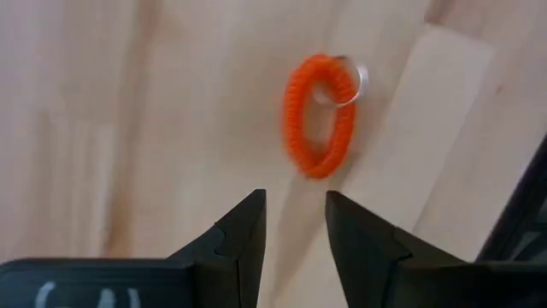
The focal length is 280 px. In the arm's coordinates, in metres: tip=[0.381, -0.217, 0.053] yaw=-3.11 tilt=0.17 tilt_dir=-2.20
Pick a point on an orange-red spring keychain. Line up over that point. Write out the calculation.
Orange-red spring keychain: pixel (321, 68)
Where the gripper would land: (285, 173)
Offset right in the picture ≈ 0.015 m
Offset up in the picture ≈ 0.055 m
Picture right, in the arm's axes = (cos(yaw), sin(yaw)) = (cos(-3.11), sin(-3.11)) = (-1.000, -0.032)
Picture up, in the arm's axes = (-sin(yaw), cos(yaw)) = (0.032, -1.000)
Move = offset right × picture right + offset up × picture up = 0.015 × (-1.000, -0.032) + 0.055 × (0.032, -1.000) = (-0.013, -0.055) m
New position = tip + move = (0.381, -0.217) + (-0.013, -0.055) = (0.368, -0.272) m
Distance to move = √((-0.013)² + (-0.055)²) = 0.057 m
Lined up before the move (within 0.02 m)? 0.057 ≥ 0.02, so no
